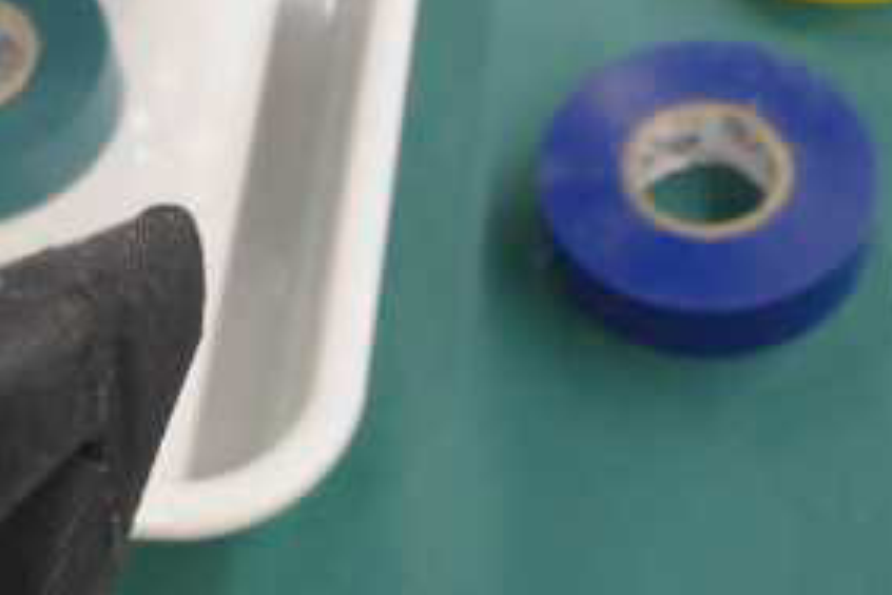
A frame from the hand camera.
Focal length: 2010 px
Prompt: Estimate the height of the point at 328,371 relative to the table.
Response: It's 4.0 cm up.

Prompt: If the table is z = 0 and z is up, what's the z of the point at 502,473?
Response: Its height is 0.0 cm.

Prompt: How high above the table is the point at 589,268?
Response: Its height is 1.8 cm.

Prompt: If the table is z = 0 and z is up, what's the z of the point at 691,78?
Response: It's 1.8 cm up.

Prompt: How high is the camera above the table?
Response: It's 36.8 cm up.

